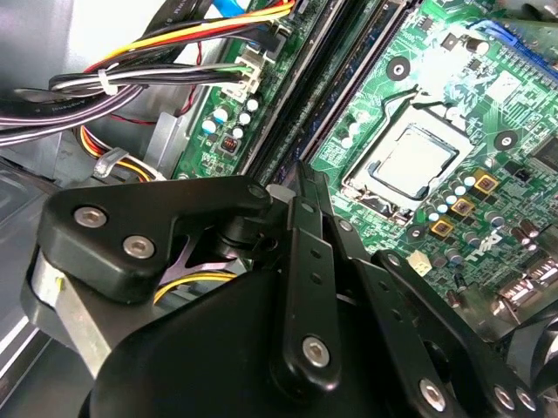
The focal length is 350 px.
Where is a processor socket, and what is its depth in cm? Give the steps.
Pixel: (419, 147)
Opposite edges: (366, 205), (447, 109)
Span in the image = √((447 - 366)² + (205 - 109)²) = 126 px
Physical span ≈ 7.1 cm
Distance = focal length · physical span / span in the image = 350 · 7.1 / 126 = 19.7 cm
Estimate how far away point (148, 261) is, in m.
0.072
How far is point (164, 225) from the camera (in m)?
0.083
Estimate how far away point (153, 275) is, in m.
0.072
